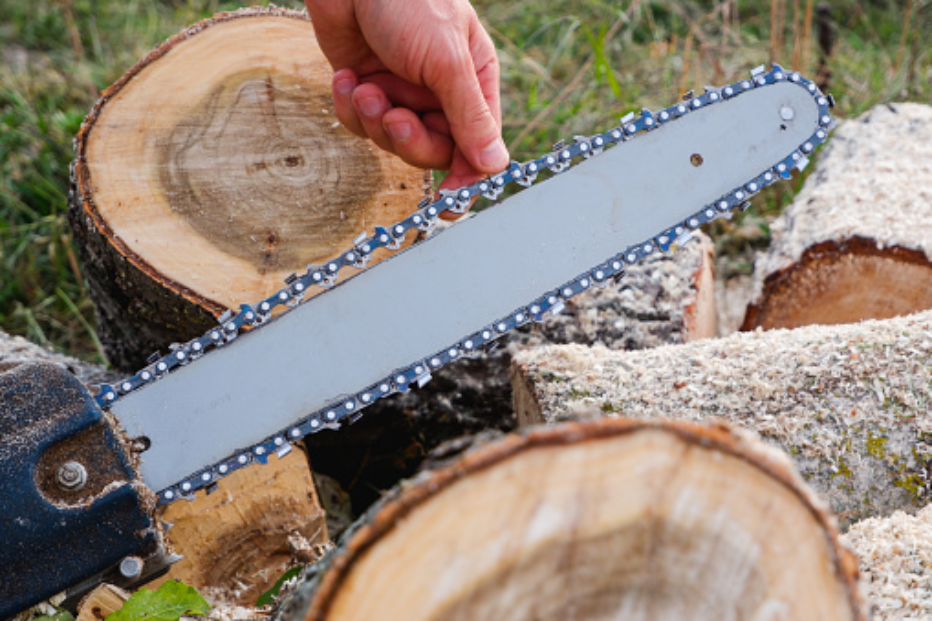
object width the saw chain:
0.08 m
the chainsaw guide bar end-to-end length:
0.40 m
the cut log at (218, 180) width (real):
0.20 m
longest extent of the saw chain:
0.41 m
